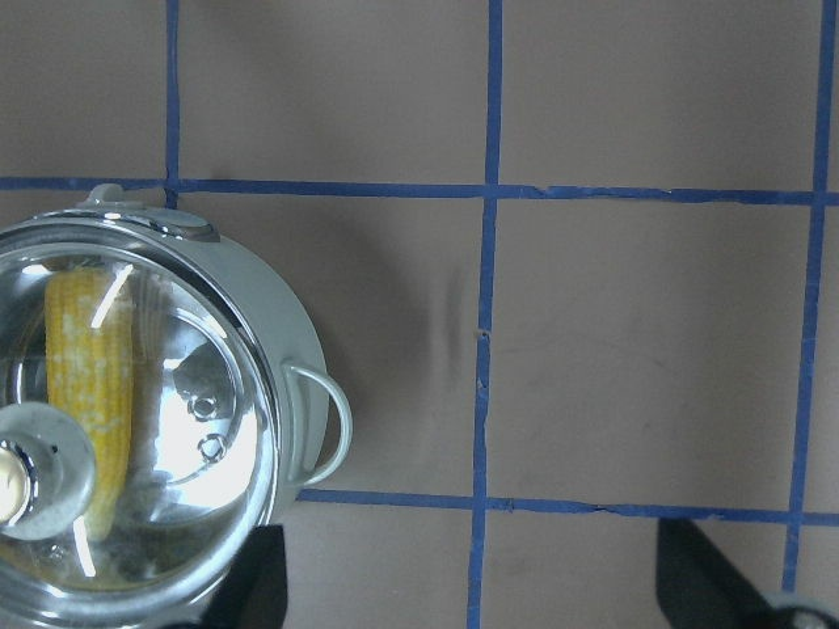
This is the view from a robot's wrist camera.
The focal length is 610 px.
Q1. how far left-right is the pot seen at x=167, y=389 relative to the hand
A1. Best guess: 19.1 cm left.

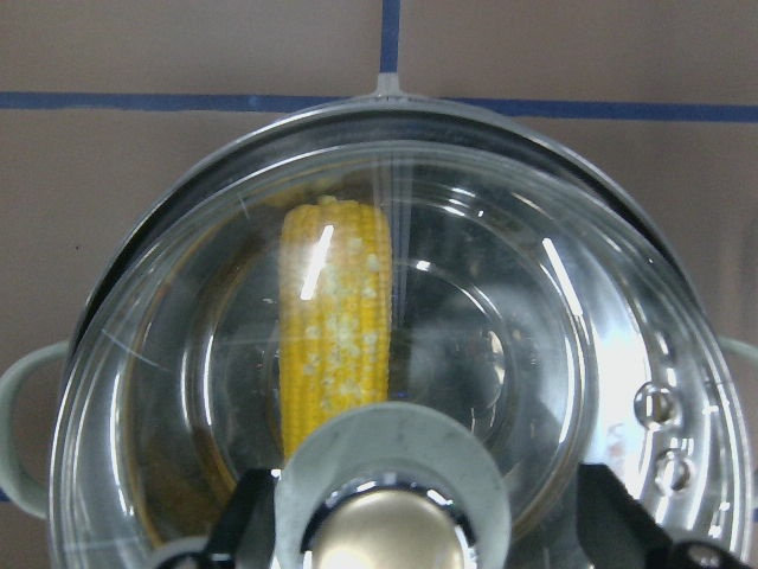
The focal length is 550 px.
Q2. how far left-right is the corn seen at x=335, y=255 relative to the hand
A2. Best guess: 3.2 cm left.

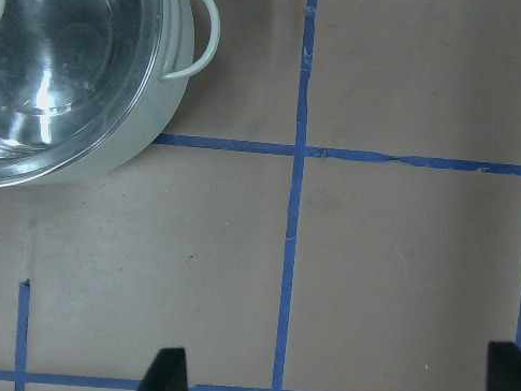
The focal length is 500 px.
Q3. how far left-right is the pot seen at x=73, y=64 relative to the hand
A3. Best guess: 19.4 cm left.

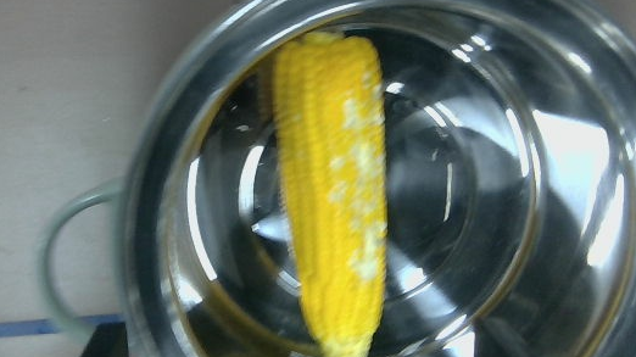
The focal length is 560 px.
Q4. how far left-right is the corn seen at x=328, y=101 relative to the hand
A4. Best guess: 2.4 cm right.

